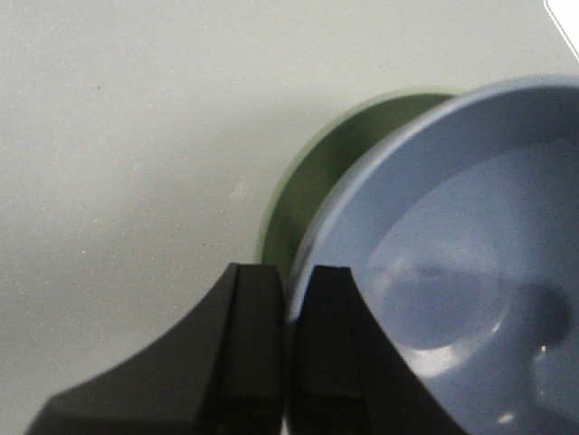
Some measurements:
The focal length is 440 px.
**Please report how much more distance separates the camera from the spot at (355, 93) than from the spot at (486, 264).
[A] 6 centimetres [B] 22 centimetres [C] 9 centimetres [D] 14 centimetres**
A

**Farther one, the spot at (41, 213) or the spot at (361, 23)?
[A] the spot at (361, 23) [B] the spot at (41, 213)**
A

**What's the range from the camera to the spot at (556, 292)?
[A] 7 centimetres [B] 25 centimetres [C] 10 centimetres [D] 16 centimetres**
D

